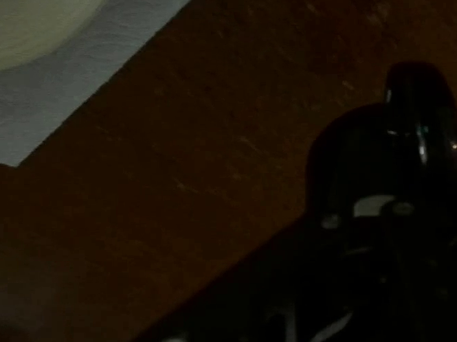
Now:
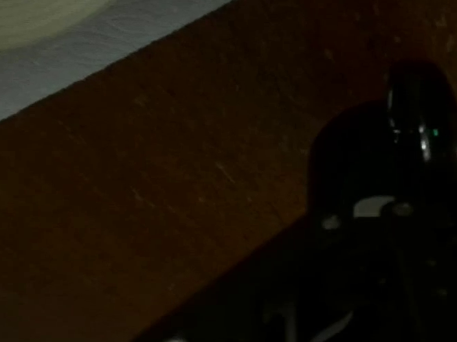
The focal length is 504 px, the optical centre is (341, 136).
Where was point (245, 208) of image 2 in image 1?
[276, 176]
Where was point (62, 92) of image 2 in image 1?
[93, 97]
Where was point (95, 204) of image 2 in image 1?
[145, 199]
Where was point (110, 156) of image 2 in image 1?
[146, 149]
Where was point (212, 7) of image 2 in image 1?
out of view
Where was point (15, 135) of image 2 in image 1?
[63, 147]
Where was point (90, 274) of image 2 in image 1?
[156, 270]
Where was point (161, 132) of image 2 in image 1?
[184, 117]
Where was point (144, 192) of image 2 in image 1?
[184, 179]
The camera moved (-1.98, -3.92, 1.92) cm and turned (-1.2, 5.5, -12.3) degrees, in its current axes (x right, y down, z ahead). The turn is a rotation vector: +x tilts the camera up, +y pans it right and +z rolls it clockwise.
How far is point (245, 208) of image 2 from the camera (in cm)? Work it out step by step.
In image 1: (276, 176)
Lens distortion: small
With the camera's turn undone = (276, 176) rotated by (1.2, -5.5, 12.3) degrees = (220, 146)
Parallax in y = 146 − 208 = -62 px
Pixels from centre = 146 − 136 = 10 px
Depth = (focal length × move down − pixels from centre × move ahead) / parallax = (504 × (-3.92) − 10 × 1.92) / (-62) = (-1975.68 − 19.2) / (-62) = -1994.88 / (-62) = 32.2 cm
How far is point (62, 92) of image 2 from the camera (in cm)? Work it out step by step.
In image 1: (93, 97)
Lens distortion: small
With the camera's turn undone = (93, 97) rotated by (1.2, -5.5, 12.3) degrees = (46, 24)
Parallax in y = 24 − 92 = -68 px
Pixels from centre = 24 − 136 = -112 px
Depth = (focal length × move down − pixels from centre × move ahead) / parallax = (504 × (-3.92) − (-112) × 1.92) / (-68) = (-1975.68 − (-215.04)) / (-68) = -1760.64 / (-68) = 25.9 cm
